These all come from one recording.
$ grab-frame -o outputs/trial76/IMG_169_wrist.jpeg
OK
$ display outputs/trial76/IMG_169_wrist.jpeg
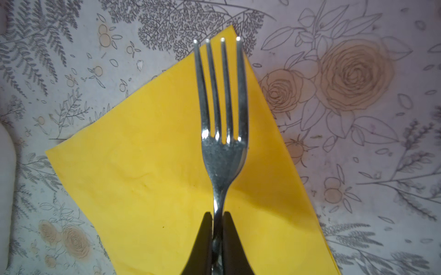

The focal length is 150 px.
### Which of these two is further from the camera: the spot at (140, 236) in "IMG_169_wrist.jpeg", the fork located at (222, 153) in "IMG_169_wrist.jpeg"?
Probably the spot at (140, 236) in "IMG_169_wrist.jpeg".

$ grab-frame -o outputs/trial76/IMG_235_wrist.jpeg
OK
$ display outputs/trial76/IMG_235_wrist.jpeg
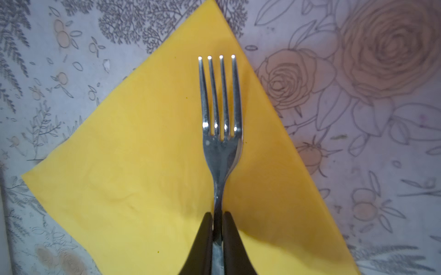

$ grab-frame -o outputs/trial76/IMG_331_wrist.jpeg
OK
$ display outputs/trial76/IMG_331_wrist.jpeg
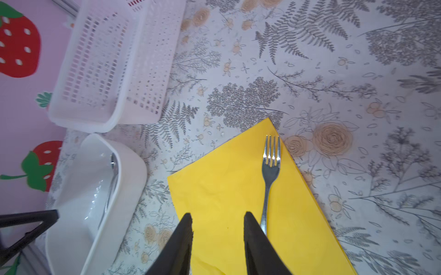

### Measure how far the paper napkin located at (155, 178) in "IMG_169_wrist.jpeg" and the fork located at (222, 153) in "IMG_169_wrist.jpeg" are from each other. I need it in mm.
That's roughly 76 mm.

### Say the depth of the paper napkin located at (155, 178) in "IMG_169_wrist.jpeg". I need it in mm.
It's about 131 mm away.

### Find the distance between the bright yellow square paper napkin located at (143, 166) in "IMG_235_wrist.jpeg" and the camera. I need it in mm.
About 105 mm from the camera.

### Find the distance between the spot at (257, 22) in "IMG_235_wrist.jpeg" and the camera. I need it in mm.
The spot at (257, 22) in "IMG_235_wrist.jpeg" sits about 73 mm away.

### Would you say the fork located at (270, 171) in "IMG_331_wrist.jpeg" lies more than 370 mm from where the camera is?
no

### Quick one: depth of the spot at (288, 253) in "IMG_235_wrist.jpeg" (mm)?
Depth: 91 mm.

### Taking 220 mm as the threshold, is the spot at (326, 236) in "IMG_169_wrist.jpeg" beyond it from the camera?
no

